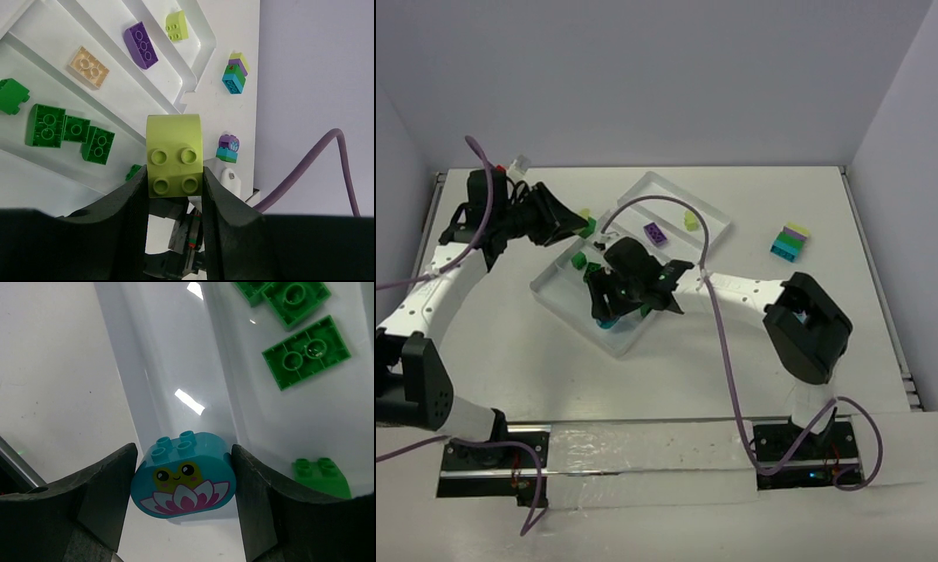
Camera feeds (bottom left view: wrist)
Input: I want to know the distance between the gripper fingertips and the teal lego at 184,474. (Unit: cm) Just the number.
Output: 2.7
